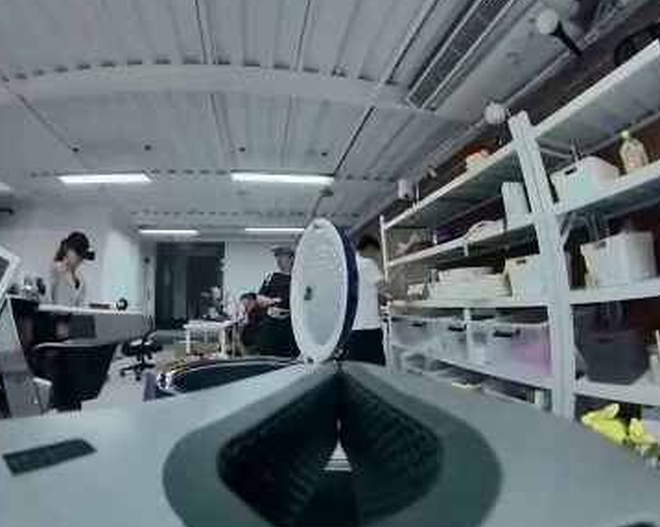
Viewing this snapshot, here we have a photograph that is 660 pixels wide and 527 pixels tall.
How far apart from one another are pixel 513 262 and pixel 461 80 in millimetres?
1360

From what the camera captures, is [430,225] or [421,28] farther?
[430,225]

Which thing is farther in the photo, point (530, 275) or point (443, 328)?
point (443, 328)

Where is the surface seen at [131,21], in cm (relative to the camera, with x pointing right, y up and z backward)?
(-136.6, 157.1, -122.8)

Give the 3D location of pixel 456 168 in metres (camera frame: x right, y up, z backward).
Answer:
(1.253, 0.921, -2.494)

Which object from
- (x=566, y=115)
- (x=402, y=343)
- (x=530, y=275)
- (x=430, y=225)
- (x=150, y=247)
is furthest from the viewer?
(x=150, y=247)

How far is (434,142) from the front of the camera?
3.04 meters

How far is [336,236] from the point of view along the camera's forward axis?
0.47m

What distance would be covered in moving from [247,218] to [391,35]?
4150mm

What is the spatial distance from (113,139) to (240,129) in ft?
5.04

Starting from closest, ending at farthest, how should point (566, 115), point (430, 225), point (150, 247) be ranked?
1. point (566, 115)
2. point (430, 225)
3. point (150, 247)

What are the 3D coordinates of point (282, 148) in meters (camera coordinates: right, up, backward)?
(-0.572, 1.367, -3.124)

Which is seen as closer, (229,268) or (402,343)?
(402,343)

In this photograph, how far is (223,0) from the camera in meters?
1.23

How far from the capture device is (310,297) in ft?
1.89

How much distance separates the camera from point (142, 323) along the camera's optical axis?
0.22m

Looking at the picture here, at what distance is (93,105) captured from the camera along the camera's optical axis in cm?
195.4

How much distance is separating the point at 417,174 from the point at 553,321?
107.01 inches

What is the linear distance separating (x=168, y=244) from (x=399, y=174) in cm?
451.3

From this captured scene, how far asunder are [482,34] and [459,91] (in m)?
0.53

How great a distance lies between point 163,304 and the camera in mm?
5079

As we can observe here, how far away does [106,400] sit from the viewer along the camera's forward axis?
8.069 feet

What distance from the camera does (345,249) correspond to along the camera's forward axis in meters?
0.43
